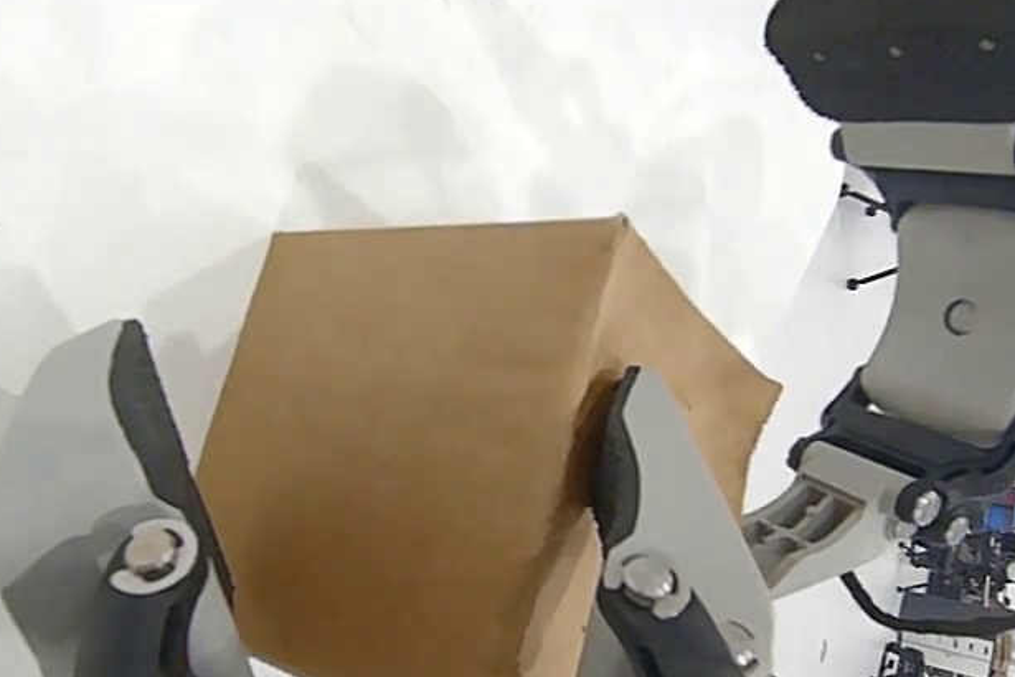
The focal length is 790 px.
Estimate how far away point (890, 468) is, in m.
0.182
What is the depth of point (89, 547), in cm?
8.6
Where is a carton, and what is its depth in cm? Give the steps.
Position in the image: (415, 496)
Opposite edges: (282, 669), (597, 219)
Size in pixels = √((597 - 282)² + (669 - 219)²) = 549 px
Actual size ≈ 9.0 cm
Depth = focal length · actual size / size in pixels = 790 · 9.0 / 549 = 13.0 cm
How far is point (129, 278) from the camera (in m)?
0.139
